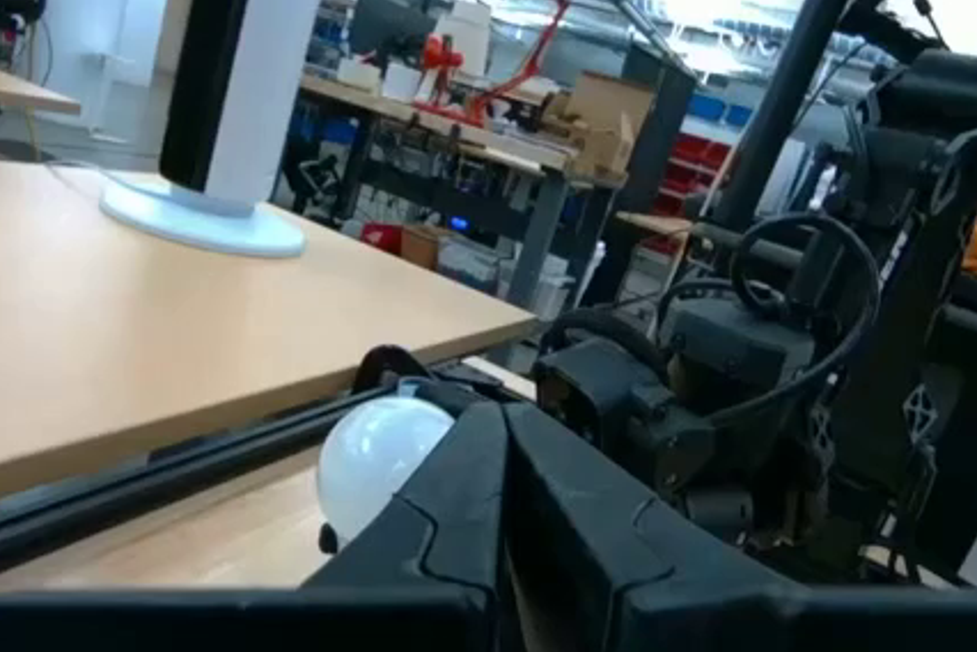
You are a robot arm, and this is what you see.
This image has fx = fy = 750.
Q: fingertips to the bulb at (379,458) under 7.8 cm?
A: no
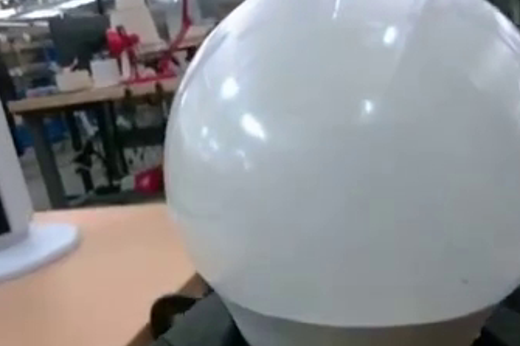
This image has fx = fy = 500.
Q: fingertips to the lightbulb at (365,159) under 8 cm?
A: yes
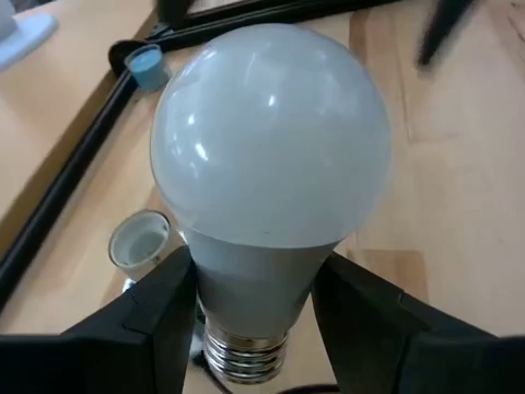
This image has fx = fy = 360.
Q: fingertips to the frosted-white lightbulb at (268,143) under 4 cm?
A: no
